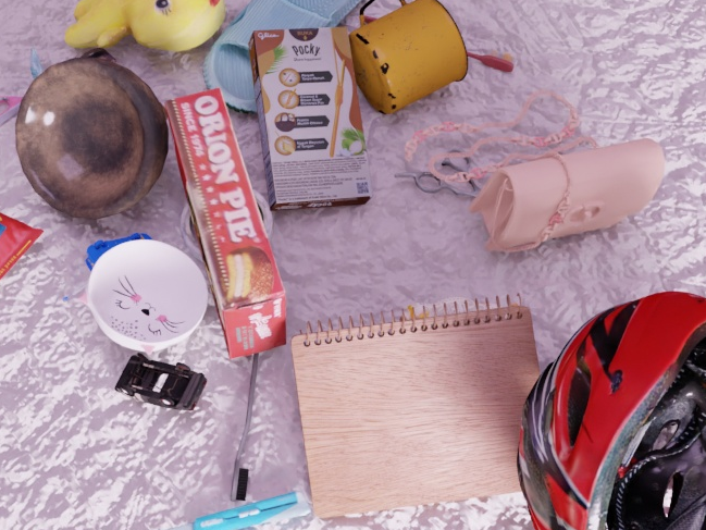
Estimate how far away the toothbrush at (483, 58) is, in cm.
112.4
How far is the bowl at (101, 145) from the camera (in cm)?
102.0
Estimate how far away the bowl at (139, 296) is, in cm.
95.8
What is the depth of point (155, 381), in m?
0.906
